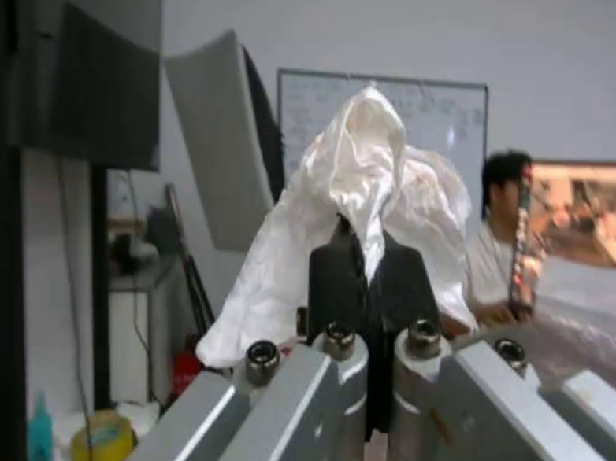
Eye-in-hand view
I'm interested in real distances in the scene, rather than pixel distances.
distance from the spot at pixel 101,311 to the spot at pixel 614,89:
11.8 feet.
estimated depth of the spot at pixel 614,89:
9.4 feet.
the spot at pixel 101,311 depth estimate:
4.1 feet.
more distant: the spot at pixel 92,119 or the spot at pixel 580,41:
The spot at pixel 580,41.
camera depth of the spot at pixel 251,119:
4.8 feet.
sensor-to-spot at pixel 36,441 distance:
2.7 feet.
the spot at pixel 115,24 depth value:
3.2 feet.
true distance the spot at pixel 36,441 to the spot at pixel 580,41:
11.8 feet.
